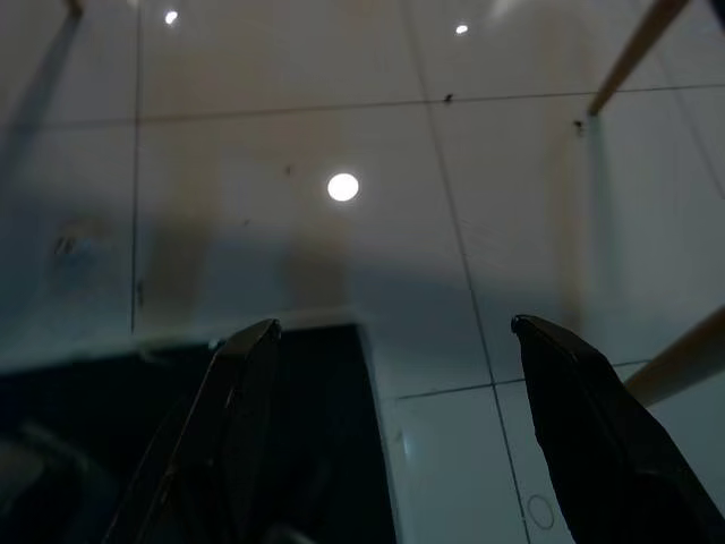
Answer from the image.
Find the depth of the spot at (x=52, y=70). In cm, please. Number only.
91.4

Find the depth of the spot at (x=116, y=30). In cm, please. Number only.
94.7

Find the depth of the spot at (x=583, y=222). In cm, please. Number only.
83.6

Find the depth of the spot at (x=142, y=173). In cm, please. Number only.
84.4

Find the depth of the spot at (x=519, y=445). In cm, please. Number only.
70.4

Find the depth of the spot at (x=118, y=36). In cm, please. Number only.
94.1

